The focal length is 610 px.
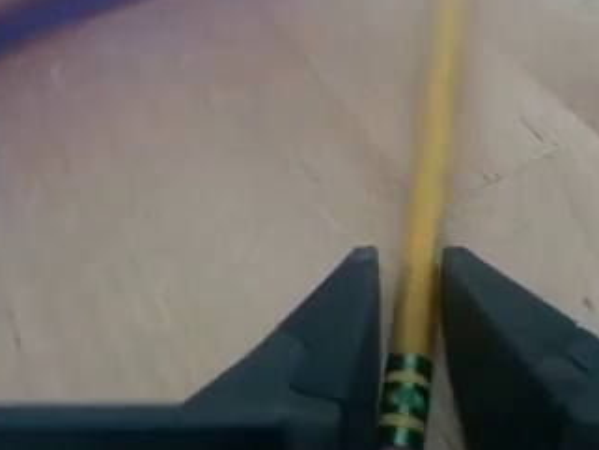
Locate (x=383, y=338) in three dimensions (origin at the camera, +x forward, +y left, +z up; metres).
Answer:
(0.099, -0.014, -0.018)

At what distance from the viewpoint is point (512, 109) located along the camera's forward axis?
0.418 feet

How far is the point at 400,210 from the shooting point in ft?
0.373

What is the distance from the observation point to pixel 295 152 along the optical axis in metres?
0.125

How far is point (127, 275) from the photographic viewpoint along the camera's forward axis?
11.1 cm

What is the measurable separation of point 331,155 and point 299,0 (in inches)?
2.08

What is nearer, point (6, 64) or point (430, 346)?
point (430, 346)

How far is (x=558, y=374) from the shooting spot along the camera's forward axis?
6.2cm

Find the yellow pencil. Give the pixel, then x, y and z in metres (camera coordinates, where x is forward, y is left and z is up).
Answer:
(424, 249), at (0.107, -0.022, -0.004)

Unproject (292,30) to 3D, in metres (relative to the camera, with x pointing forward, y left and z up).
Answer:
(0.147, 0.002, 0.047)

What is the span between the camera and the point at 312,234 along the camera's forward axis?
0.371 ft

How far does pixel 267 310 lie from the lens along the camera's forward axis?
105mm

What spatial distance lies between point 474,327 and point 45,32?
0.124 m

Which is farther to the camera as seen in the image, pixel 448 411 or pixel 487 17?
pixel 487 17

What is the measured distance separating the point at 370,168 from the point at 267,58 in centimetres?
4.1

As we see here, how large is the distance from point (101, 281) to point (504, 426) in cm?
7.1

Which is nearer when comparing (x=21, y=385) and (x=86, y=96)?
(x=21, y=385)

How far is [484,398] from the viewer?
0.265 ft
